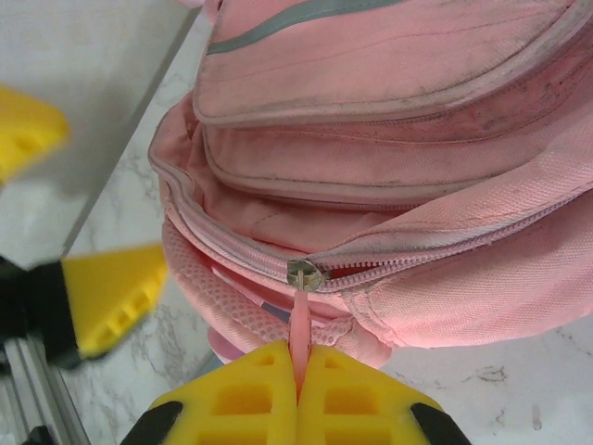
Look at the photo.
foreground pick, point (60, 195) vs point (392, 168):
Point (392, 168).
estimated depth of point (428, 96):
0.137 m.
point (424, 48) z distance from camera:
0.147 m.
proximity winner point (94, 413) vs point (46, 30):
Point (94, 413).
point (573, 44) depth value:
0.122 m.
